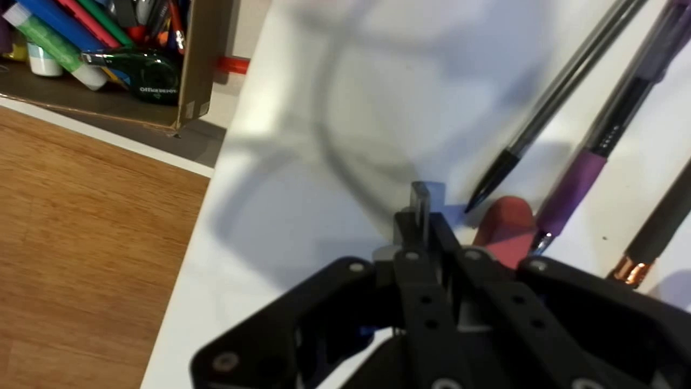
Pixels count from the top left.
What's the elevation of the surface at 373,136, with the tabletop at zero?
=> 0 millimetres
